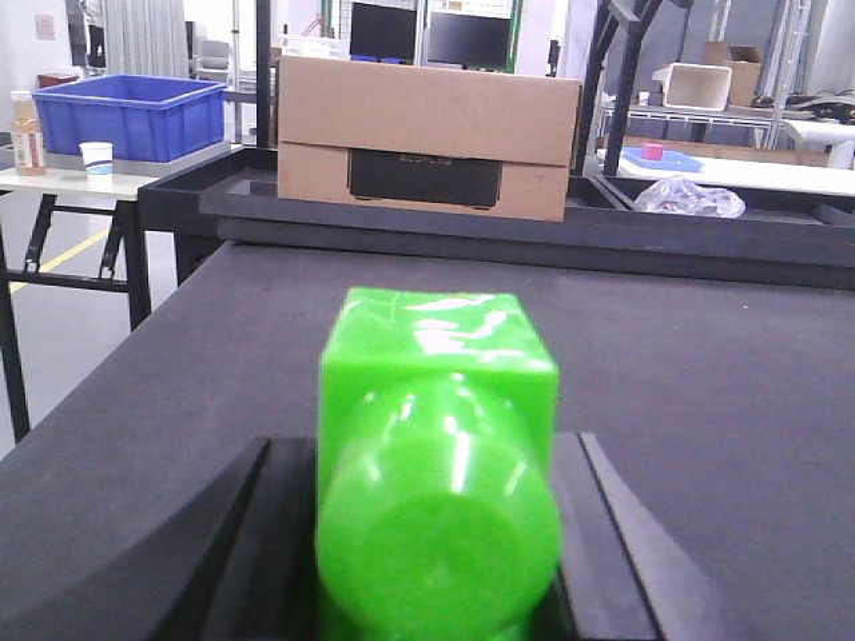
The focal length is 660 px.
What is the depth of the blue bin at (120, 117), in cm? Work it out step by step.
True size ≈ 44.8 cm
Endpoints: (37, 115), (224, 121)
Apparent size = √((224 − 37)² + (121 − 115)²) = 187 px
Depth = focal length × true size / apparent size = 660 × 44.8 / 187 = 158.1 cm
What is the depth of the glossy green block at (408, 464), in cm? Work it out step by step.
True size ≈ 3.1 cm
Endpoints: (317, 464), (549, 464)
Apparent size = 549 − 317 = 232 px
Depth = focal length × true size / apparent size = 660 × 3.1 / 232 = 8.8 cm
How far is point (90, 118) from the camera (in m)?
1.491
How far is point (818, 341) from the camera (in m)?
0.836
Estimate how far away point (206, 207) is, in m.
1.006
